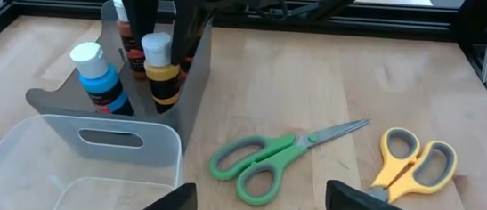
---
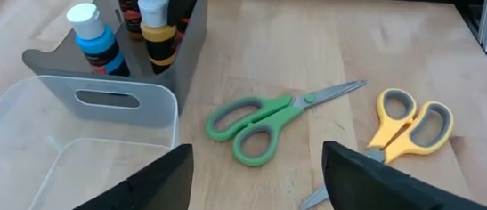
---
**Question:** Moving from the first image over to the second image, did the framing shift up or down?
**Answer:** down

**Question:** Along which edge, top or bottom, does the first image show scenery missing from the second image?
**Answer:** top

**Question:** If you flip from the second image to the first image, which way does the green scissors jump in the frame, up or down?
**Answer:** down

